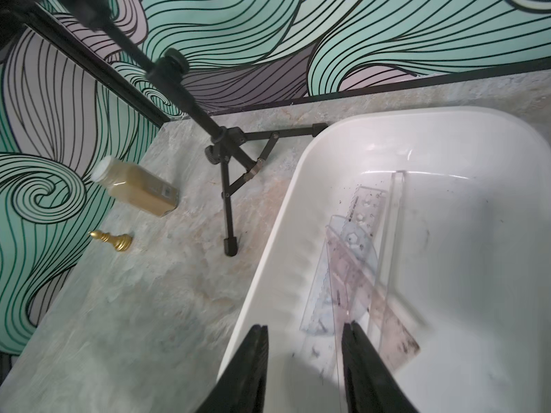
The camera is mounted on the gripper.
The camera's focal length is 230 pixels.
**Can you see the storage box? True or false?**
true

**Give the depth of the spot at pixel (30, 191) relative to the camera. I need it in mm.**
The spot at pixel (30, 191) lies at roughly 499 millimeters from the camera.

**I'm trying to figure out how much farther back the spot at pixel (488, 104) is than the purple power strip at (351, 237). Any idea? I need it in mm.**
I can't see the purple power strip here.

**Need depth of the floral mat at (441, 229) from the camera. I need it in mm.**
This photo doesn't show any floral mat.

